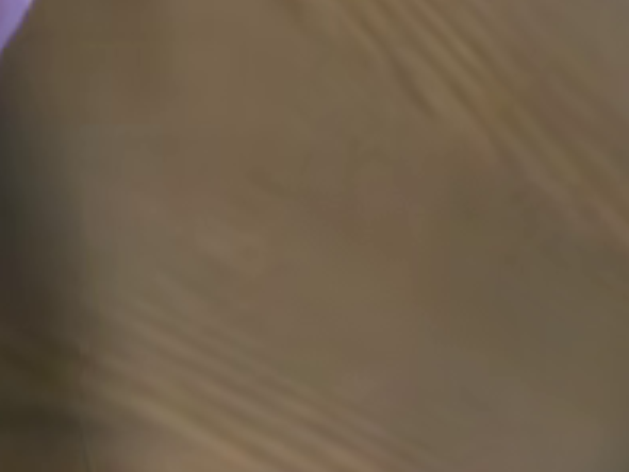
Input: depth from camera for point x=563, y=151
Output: Point x=563, y=151 sits about 575mm away.
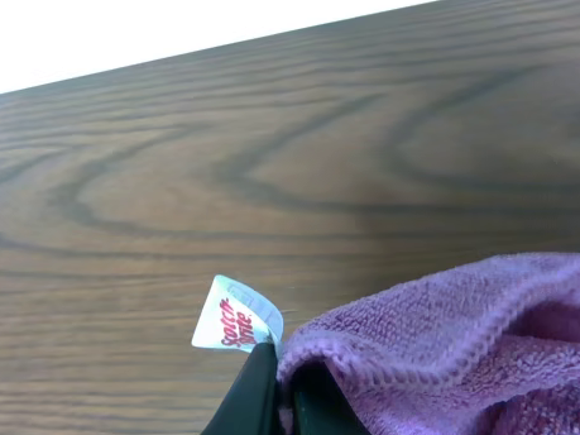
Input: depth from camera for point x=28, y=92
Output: Point x=28, y=92 sits about 304mm away.
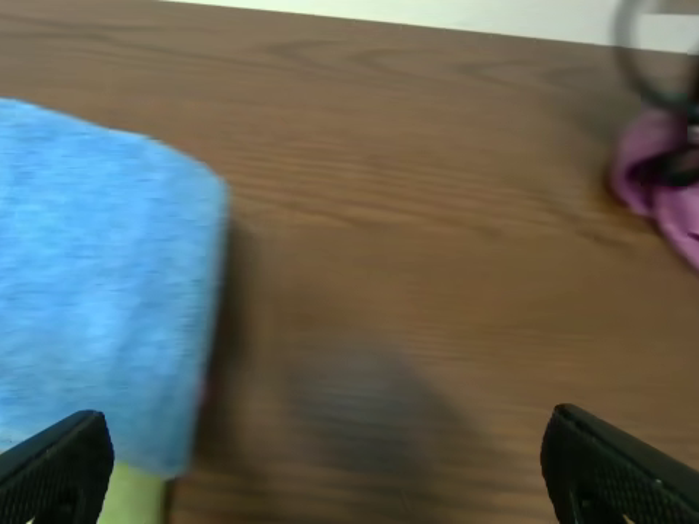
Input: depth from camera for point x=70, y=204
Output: Point x=70, y=204 sits about 167mm away.
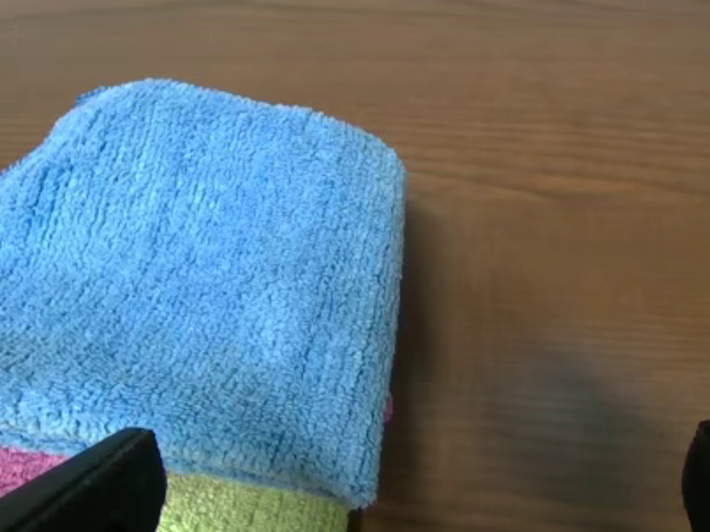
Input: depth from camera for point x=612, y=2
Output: Point x=612, y=2 sits about 430mm away.
